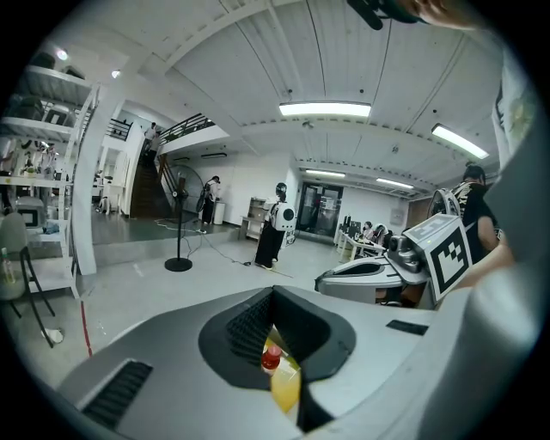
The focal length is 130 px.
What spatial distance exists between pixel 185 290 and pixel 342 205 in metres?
5.835

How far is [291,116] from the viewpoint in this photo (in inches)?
84.17

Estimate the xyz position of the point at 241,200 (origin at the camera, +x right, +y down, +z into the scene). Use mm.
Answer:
(-1146, -588, 4102)

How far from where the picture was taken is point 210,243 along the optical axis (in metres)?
2.809

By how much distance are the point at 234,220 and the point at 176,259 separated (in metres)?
2.496

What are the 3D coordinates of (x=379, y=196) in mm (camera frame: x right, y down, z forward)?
(4471, -970, 4703)

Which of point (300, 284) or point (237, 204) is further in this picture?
point (237, 204)

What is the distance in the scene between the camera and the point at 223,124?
232.0 centimetres

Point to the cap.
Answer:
(271, 360)

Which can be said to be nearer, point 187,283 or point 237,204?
point 187,283

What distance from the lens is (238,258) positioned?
2567 mm

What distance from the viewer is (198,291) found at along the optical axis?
1.310m

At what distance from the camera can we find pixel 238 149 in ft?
13.136

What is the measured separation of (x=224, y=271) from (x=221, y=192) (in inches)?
125.38

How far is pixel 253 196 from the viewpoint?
396.5 centimetres

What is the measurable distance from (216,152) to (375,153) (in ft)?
16.823

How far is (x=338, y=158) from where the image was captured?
3498mm

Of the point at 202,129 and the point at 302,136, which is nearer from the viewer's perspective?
the point at 302,136
